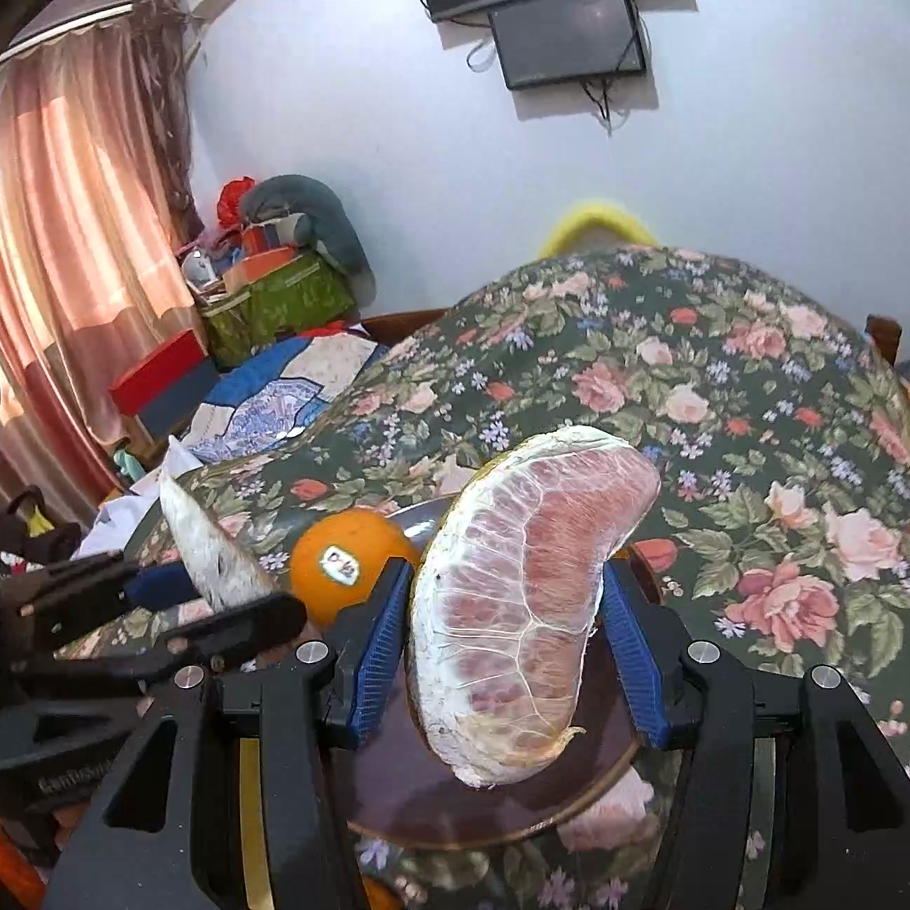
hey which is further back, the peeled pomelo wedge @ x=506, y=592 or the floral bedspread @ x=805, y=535 The floral bedspread.
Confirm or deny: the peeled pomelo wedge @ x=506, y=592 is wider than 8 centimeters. Nope.
